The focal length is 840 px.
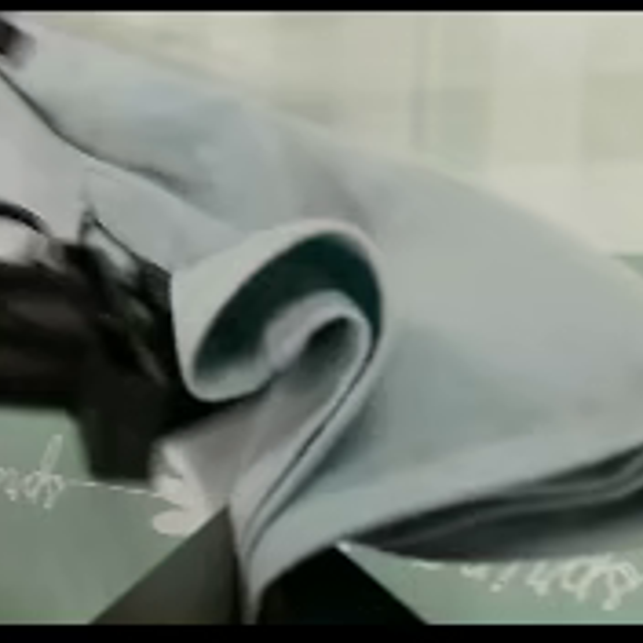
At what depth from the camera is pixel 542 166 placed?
417 mm

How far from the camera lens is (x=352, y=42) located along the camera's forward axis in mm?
454

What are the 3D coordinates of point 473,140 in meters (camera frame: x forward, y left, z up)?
(0.428, -0.074, 0.089)

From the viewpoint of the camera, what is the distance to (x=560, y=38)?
415 millimetres

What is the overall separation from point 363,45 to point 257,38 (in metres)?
0.063

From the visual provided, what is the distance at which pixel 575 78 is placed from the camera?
412mm

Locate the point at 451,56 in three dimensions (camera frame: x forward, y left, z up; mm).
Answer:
(434, -64, 132)

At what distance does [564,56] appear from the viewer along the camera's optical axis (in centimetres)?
41.5

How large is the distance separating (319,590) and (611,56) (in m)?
0.340

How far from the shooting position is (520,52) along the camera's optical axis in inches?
16.62

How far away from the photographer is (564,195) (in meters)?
0.413

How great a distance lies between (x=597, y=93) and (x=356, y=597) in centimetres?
33.2

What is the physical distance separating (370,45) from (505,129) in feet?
0.282

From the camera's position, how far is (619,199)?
0.404 meters

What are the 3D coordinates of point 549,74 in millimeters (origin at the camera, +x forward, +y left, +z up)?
(417, -108, 117)

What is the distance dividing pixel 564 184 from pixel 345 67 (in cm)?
13.1

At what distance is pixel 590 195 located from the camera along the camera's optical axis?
0.409m
